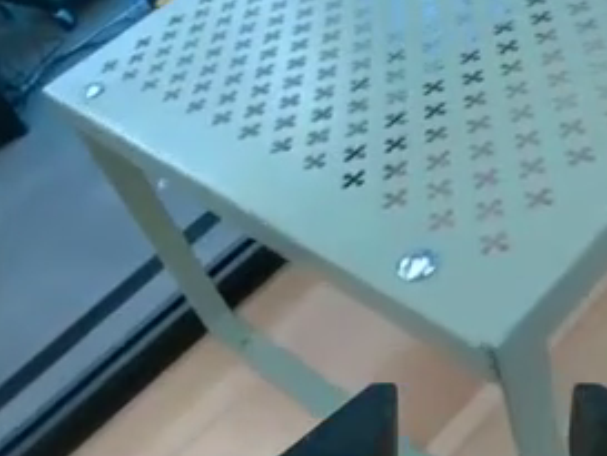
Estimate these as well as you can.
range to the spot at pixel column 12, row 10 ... 3480 millimeters.
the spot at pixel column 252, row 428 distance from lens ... 336 millimeters.
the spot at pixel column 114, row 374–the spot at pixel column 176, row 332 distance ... 37 millimeters.
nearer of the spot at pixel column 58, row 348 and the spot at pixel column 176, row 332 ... The spot at pixel column 176, row 332.
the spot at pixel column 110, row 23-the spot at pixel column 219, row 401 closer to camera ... The spot at pixel column 219, row 401.
